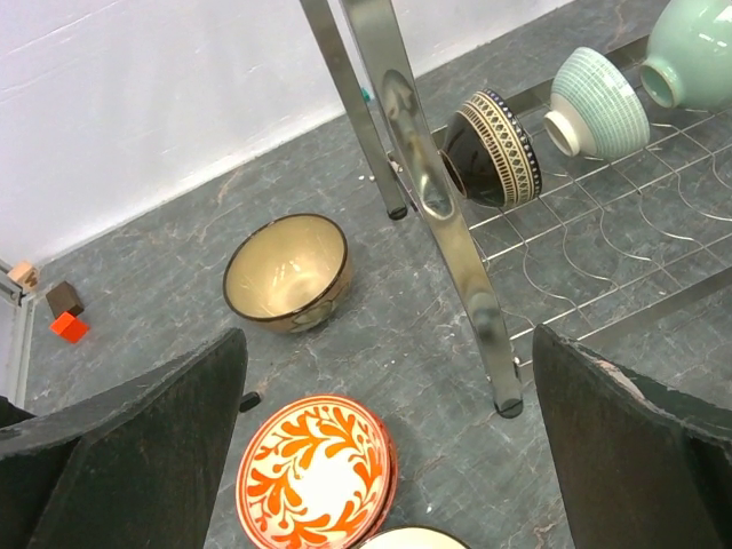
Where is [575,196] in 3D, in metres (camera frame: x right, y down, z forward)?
(0.221, -0.082, 0.507)

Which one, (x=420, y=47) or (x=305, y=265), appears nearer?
(x=305, y=265)

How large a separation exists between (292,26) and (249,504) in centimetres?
57.4

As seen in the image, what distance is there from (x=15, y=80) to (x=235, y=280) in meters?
0.37

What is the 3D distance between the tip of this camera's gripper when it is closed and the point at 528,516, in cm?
27.6

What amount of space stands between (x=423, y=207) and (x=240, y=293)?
0.28 metres

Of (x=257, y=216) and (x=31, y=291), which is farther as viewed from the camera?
(x=31, y=291)

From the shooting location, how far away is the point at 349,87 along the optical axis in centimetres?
43.3

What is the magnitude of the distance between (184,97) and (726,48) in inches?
24.06

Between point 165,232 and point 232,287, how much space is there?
0.810 feet

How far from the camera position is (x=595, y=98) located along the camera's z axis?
41.3 centimetres

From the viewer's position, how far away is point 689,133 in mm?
509

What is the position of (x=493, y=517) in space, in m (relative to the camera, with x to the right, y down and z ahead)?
(0.094, 0.179, 0.356)

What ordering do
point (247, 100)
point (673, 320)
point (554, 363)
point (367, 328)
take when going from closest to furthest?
point (554, 363) < point (673, 320) < point (367, 328) < point (247, 100)

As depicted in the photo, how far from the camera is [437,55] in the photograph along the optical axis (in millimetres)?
732

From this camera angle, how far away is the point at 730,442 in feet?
0.20

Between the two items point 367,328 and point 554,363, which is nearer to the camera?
point 554,363

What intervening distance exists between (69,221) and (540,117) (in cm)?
66.4

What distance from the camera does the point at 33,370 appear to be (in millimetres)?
605

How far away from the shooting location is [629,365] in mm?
388

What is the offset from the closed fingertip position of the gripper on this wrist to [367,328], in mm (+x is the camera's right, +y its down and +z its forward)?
(-4, 35, 341)

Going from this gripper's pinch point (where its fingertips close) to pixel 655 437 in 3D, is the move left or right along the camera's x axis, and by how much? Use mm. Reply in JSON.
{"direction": "right", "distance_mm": 40}

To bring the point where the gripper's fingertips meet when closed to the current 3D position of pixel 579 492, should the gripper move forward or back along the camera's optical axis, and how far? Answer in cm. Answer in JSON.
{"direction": "back", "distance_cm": 4.0}

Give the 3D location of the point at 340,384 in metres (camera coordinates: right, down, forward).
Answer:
(-0.023, 0.103, 0.462)

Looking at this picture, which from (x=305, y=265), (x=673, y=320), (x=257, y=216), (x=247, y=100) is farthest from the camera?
(x=247, y=100)

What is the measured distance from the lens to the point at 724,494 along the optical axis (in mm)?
60

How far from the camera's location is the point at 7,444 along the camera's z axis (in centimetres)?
7.0
